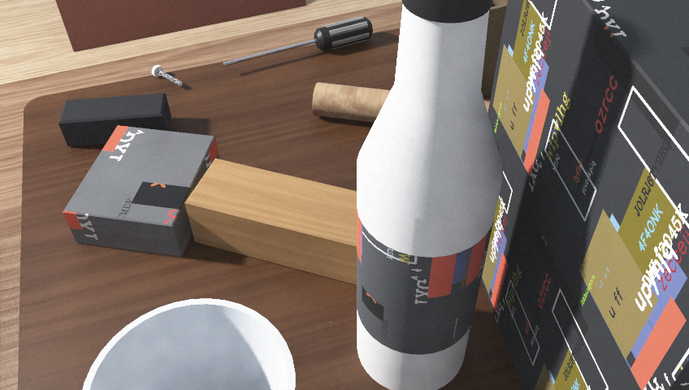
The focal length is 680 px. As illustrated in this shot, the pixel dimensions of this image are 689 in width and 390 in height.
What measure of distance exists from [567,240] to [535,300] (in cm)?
5.5

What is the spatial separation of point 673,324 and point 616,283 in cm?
3.4

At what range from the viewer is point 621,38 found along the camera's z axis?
0.730ft

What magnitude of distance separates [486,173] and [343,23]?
1.140 ft

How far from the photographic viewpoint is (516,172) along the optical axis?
32.6 cm

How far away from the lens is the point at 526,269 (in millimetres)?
330

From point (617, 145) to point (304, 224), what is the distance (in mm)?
202

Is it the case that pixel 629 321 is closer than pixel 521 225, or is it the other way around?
pixel 629 321

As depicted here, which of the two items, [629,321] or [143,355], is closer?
[629,321]

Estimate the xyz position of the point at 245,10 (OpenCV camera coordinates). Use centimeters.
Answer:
(-28.4, -53.3, 195.5)

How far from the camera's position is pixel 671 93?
20.2cm

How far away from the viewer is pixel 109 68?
0.57 meters

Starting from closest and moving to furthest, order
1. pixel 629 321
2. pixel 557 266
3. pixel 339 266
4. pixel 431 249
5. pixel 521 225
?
1. pixel 629 321
2. pixel 431 249
3. pixel 557 266
4. pixel 521 225
5. pixel 339 266

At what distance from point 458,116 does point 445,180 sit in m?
0.03

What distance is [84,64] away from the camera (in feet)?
5.98

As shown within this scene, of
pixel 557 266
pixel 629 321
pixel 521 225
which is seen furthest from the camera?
pixel 521 225

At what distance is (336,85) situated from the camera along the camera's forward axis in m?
0.50

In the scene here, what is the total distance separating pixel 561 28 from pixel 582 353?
131 millimetres

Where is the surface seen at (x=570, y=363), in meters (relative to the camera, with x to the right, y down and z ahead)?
(0.098, 0.073, 0.293)

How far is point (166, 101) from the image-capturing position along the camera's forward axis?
0.50 meters

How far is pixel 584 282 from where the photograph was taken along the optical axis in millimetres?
269

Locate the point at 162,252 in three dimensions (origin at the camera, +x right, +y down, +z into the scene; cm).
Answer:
(-11.4, 3.6, 42.4)

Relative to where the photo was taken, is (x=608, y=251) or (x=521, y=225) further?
(x=521, y=225)
